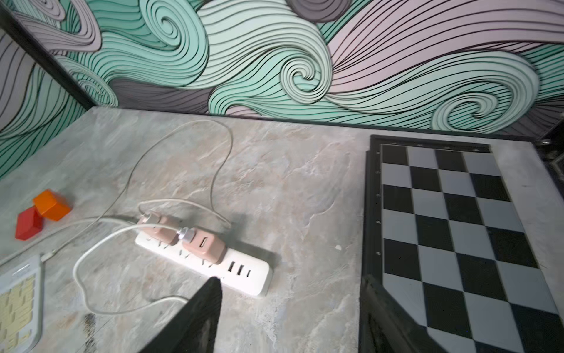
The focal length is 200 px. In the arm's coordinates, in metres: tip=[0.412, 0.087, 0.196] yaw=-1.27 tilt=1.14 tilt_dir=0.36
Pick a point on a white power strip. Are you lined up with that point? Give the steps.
White power strip: pixel (243, 272)
Going straight down, the gripper lands at: (308, 322)
Offset right in the picture ≈ -0.082 m
Offset up in the picture ≈ 0.050 m
Picture right, in the arm's axes = (cos(yaw), sin(yaw)) = (cos(-1.27), sin(-1.27)) = (0.296, -0.955)
Picture up, in the arm's axes = (-sin(yaw), cos(yaw)) = (0.955, 0.296)
Move = offset right × picture right + offset up × picture up = -0.082 × (0.296, -0.955) + 0.050 × (0.955, 0.296) = (0.023, 0.093) m
Target = tip + move = (0.412, 0.087) + (0.023, 0.093) = (0.435, 0.180) m
Distance to move = √(0.023² + 0.093²) = 0.096 m
Lined up (within 0.02 m)? 0.096 ≥ 0.02, so no
